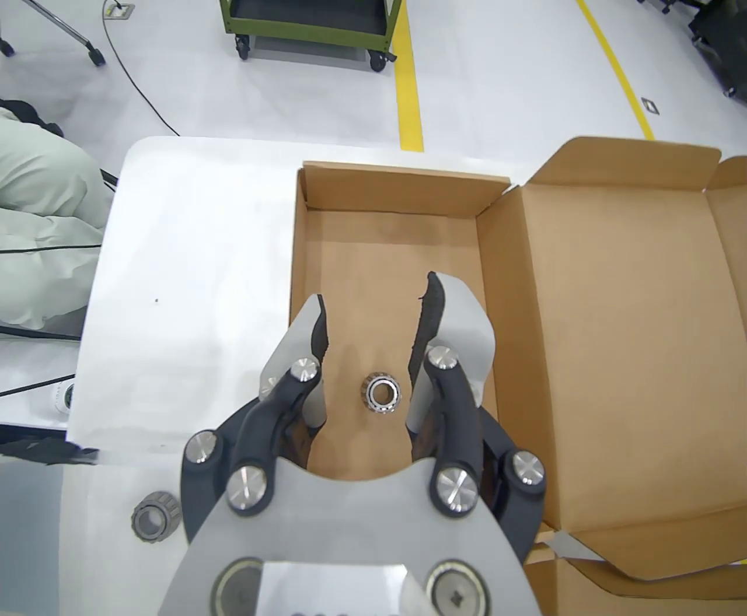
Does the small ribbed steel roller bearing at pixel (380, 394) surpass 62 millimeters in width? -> No
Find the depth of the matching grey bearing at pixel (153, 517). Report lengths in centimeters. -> It's 21.8 centimeters away.
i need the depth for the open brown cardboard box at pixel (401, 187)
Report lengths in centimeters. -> Maybe 27.3 centimeters.
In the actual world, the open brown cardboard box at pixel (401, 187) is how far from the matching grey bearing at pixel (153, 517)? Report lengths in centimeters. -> 36.5 centimeters or so.
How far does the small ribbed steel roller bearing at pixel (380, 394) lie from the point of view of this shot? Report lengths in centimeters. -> About 26.6 centimeters.
